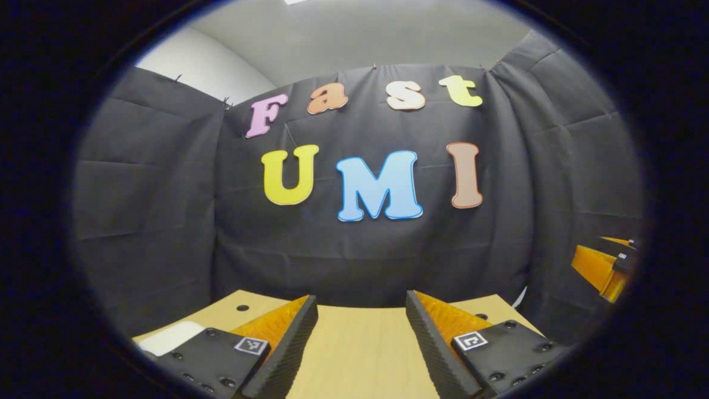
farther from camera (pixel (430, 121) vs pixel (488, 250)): Pixel (430, 121).
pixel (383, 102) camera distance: 100.0 cm.
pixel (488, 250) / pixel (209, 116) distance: 225.4 cm.
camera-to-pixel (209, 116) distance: 110.0 cm.
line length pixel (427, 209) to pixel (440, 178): 19.2 cm.
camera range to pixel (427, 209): 89.6 cm.
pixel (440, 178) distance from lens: 89.8 cm.
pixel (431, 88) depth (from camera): 93.9 cm.
